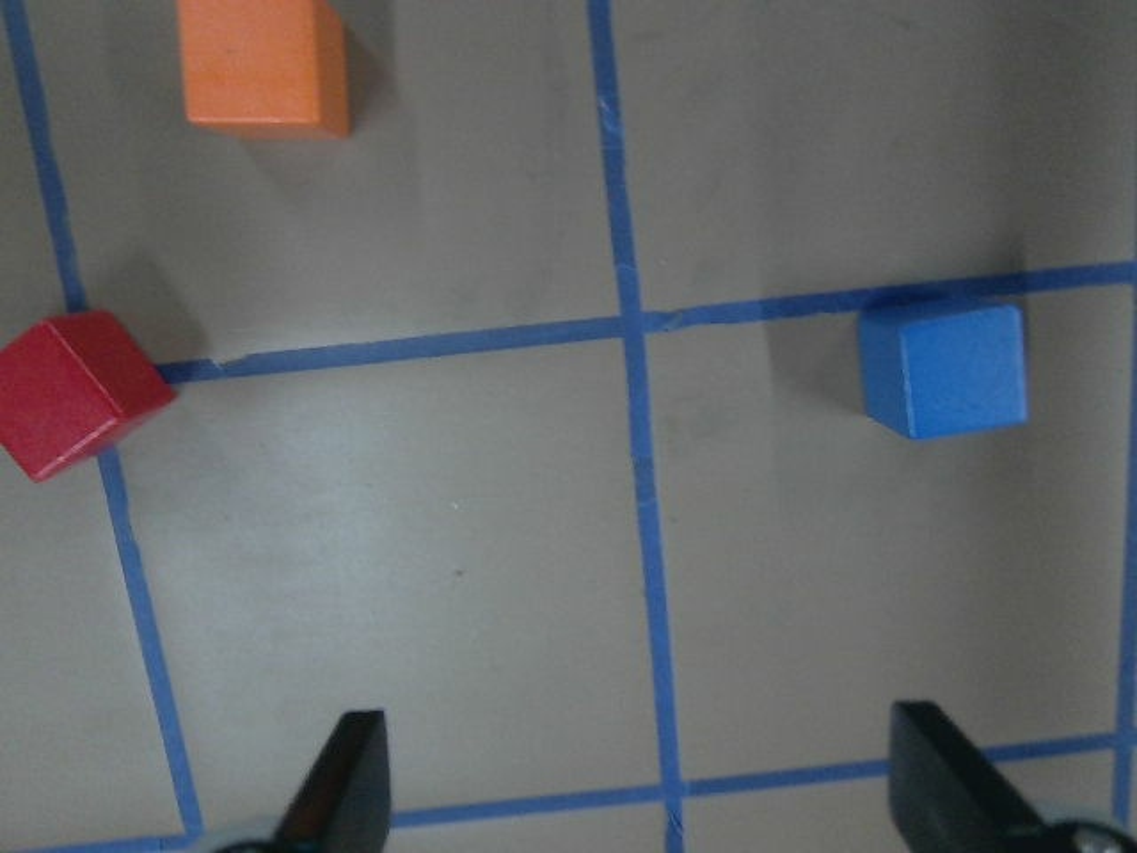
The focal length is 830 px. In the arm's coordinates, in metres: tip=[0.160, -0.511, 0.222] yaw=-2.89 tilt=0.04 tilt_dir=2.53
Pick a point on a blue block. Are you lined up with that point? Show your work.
Blue block: at (942, 363)
Where the gripper would land: (585, 479)
Error right in the picture ~ 0.144 m
Error up in the picture ~ 0.054 m
Picture right, in the arm's axes = (cos(yaw), sin(yaw)) = (cos(-2.89), sin(-2.89)) = (-0.969, -0.249)
Picture up, in the arm's axes = (-sin(yaw), cos(yaw)) = (0.249, -0.969)
Move = error right * picture right + error up * picture up = 0.144 * (-0.969, -0.249) + 0.054 * (0.249, -0.969) = (-0.126, -0.088) m
Target = tip + move = (0.160, -0.511) + (-0.126, -0.088) = (0.034, -0.599) m
Length of the move = sqrt((-0.126)**2 + (-0.088)**2) = 0.154 m
Lined up (within 0.02 m)? 0.154 >= 0.02, so no
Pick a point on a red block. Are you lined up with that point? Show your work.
Red block: at (80, 382)
Where the gripper would land: (585, 479)
Error right in the picture ~ -0.199 m
Error up in the picture ~ 0.056 m
Picture right, in the arm's axes = (cos(yaw), sin(yaw)) = (cos(-2.89), sin(-2.89)) = (-0.969, -0.249)
Picture up, in the arm's axes = (-sin(yaw), cos(yaw)) = (0.249, -0.969)
Move = error right * picture right + error up * picture up = -0.199 * (-0.969, -0.249) + 0.056 * (0.249, -0.969) = (0.207, -0.005) m
Target = tip + move = (0.160, -0.511) + (0.207, -0.005) = (0.367, -0.516) m
Length of the move = sqrt(0.207**2 + (-0.005)**2) = 0.207 m
Lined up (within 0.02 m)? 0.207 >= 0.02, so no
